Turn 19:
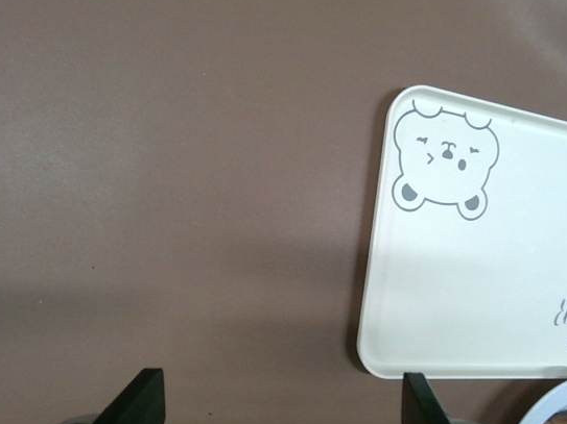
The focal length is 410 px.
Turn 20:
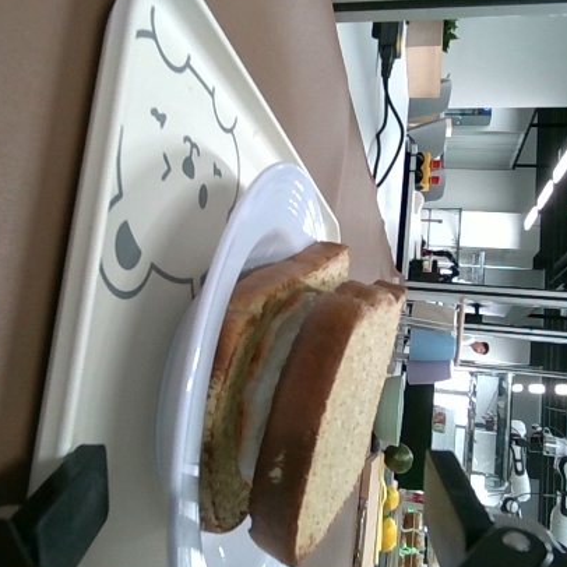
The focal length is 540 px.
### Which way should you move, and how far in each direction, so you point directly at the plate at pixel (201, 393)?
20 millimeters to the left / 26 millimeters up.

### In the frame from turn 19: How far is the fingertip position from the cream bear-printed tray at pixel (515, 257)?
333 millimeters.

